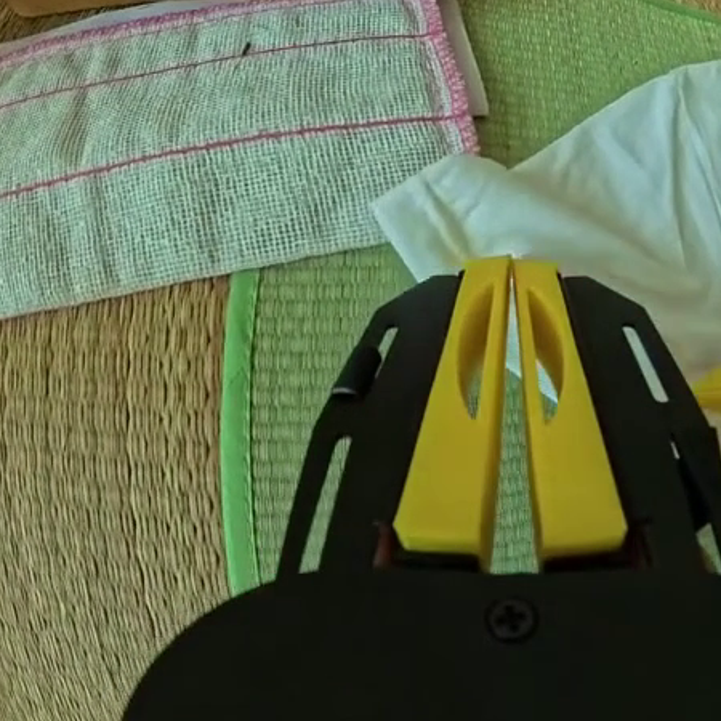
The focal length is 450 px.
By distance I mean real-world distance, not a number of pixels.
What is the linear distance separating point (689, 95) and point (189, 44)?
38.5 centimetres

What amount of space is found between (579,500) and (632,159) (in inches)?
11.41

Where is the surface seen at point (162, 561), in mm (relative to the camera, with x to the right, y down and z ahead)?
(-114, 110, 237)

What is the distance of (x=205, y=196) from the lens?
23.7 centimetres

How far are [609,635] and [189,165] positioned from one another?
26.4cm

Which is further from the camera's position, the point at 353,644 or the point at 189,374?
the point at 189,374

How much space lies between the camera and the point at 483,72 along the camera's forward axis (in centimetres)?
26.0

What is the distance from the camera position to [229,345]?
0.800 feet

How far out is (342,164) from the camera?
235 mm

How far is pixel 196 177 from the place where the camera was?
234 millimetres

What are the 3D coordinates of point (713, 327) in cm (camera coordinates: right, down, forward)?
(23.1, -1.4, 23.8)

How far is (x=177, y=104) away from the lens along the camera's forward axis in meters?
0.240

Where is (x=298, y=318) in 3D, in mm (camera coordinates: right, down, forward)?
(-33, -22, 246)

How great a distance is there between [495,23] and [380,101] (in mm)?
137

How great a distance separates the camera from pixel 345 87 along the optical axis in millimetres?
238

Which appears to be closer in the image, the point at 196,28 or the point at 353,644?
the point at 353,644

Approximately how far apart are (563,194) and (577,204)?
0.011m

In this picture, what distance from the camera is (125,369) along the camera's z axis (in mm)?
246

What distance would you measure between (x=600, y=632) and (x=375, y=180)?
0.761ft

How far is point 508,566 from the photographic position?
23.0 centimetres

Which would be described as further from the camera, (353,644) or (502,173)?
(502,173)
